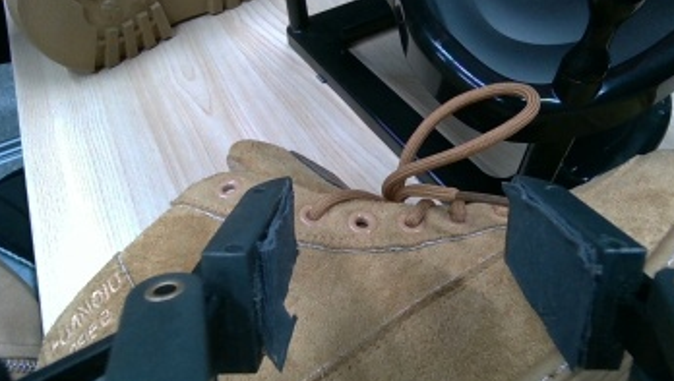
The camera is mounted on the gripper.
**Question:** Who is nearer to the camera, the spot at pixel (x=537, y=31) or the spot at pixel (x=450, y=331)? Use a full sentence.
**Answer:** Between the spot at pixel (x=537, y=31) and the spot at pixel (x=450, y=331), the one closer to the camera is the spot at pixel (x=450, y=331).

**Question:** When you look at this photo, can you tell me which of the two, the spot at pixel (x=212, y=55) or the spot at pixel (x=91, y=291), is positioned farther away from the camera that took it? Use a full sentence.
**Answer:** Seen from the camera, of the spot at pixel (x=212, y=55) and the spot at pixel (x=91, y=291) the further one is the spot at pixel (x=212, y=55).

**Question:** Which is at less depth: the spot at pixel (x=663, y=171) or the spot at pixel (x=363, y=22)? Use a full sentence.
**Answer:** Comparing how far the spot at pixel (x=663, y=171) and the spot at pixel (x=363, y=22) are from the camera, the nearer is the spot at pixel (x=663, y=171).

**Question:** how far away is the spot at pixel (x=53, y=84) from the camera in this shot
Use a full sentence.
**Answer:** The camera's distance to the spot at pixel (x=53, y=84) comes out to 356 millimeters.

